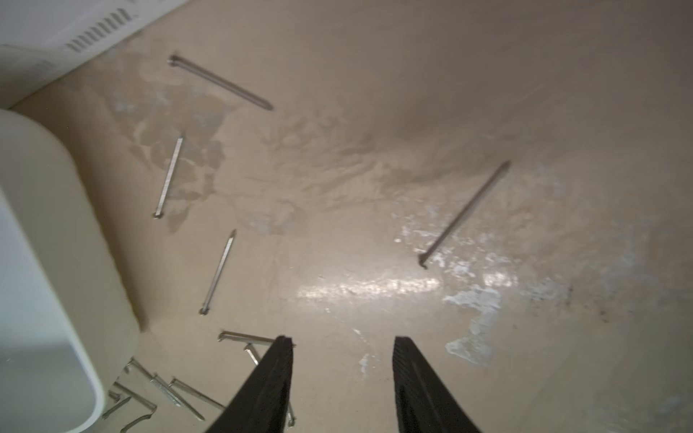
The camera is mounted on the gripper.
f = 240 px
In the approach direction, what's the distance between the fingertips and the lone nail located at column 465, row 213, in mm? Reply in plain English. The lone nail located at column 465, row 213 lies ahead of the gripper tips, along the gripper axis, by 70 mm.
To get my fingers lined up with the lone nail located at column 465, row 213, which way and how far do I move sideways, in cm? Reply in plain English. With respect to the gripper tips, the lateral displacement of the lone nail located at column 465, row 213 is 7.3 cm right.
